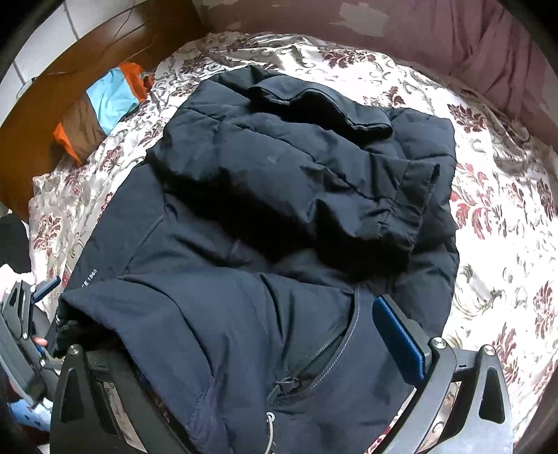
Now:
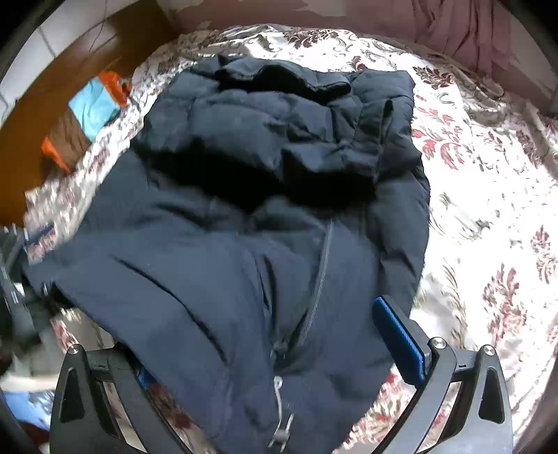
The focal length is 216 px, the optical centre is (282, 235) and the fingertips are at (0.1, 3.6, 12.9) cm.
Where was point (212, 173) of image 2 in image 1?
[236, 211]
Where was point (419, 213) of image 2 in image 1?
[443, 292]
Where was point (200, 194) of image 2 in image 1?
[222, 233]
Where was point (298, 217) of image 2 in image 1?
[325, 277]
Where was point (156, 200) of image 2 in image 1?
[172, 231]
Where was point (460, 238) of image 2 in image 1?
[473, 309]
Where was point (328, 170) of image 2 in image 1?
[365, 237]
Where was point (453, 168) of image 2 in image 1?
[481, 237]
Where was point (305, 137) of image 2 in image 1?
[342, 186]
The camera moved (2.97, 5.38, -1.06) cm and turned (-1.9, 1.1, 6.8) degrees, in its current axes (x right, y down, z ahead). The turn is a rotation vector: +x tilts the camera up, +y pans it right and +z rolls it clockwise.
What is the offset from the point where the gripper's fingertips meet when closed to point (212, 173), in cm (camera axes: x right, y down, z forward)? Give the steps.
Match in image 1: (236, 211)
Lens distortion: too large to triangulate
Depth ≈ 28.0 cm
Right of the camera ≈ -9.8 cm
Down from the camera ≈ -8.7 cm
From the fingertips = (right, down, depth) - fingertips = (-9.8, -8.7, 28.0) - (0.1, 3.6, 12.9) = (-9.9, -12.3, 15.1) cm
Between the fingers? no
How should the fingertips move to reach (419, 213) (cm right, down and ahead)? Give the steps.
Match in image 1: (443, 292)
Lens distortion: too large to triangulate
Depth ≈ 17.5 cm
Right of the camera ≈ 13.1 cm
Down from the camera ≈ -2.2 cm
From the fingertips = (right, down, depth) - fingertips = (13.1, -2.2, 17.5) - (0.1, 3.6, 12.9) = (13.0, -5.8, 4.6) cm
Between the fingers? no
